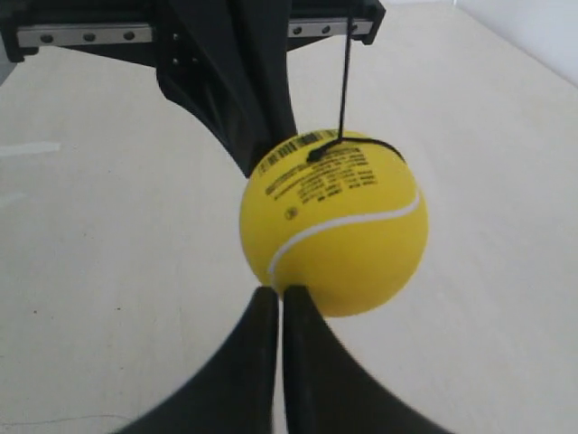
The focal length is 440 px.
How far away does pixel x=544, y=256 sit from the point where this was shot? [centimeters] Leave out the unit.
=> 32.7
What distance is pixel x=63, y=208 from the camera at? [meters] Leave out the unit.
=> 0.364
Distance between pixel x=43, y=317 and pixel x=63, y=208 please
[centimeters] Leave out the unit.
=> 11.0
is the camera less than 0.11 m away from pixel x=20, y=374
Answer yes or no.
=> no
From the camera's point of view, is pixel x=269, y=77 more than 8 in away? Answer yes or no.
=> no
